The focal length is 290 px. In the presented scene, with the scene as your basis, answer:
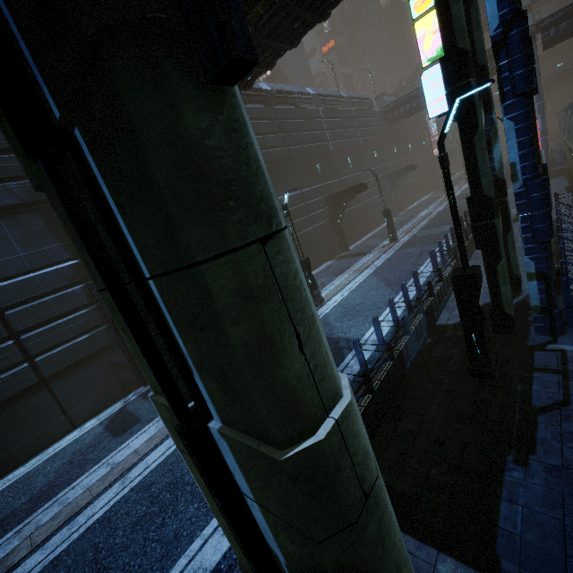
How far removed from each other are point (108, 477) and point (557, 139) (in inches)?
3241

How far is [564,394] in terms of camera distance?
5.34 metres

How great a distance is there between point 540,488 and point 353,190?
20440 mm

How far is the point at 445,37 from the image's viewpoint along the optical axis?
5863mm

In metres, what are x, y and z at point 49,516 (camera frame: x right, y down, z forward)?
(-5.86, 5.69, 7.09)

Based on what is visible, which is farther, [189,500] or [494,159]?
[494,159]

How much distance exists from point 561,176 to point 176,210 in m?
31.8

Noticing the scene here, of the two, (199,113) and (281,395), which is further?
(281,395)

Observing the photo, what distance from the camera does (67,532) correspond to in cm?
639

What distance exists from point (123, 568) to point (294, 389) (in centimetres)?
652

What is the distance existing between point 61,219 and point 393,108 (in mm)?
38833

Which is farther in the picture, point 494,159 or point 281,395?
point 494,159

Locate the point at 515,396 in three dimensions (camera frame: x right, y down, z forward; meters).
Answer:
(4.52, 2.17, 5.66)

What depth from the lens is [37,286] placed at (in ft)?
34.0

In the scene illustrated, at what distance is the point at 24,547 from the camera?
6379mm

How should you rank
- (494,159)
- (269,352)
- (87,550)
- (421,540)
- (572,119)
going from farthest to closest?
(572,119), (494,159), (87,550), (421,540), (269,352)

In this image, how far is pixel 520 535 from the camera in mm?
3715

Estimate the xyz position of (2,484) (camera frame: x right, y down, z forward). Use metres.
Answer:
(-9.05, 6.32, 9.12)

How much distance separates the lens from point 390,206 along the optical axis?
32.4 metres

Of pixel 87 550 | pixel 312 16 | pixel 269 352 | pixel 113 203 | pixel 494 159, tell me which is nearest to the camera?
pixel 269 352

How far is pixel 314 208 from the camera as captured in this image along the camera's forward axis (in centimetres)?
2259

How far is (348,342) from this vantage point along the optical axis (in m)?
9.92

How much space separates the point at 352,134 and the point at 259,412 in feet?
102
